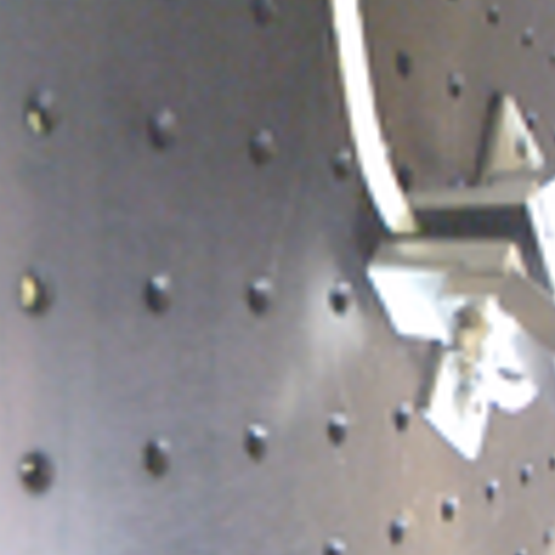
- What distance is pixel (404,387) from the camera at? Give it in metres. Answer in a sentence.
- From the lens, pixel (404,387) is about 0.159 metres away.
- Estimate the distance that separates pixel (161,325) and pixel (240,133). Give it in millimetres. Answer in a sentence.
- Measured point to point, pixel (161,325) and pixel (240,133) are 36 millimetres apart.
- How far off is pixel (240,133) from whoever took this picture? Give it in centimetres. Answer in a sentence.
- Pixel (240,133) has a depth from the camera of 12.7 centimetres.
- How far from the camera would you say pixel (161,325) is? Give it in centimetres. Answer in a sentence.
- The camera sees pixel (161,325) at a depth of 11.5 centimetres.
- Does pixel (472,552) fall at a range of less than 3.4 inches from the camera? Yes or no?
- No.
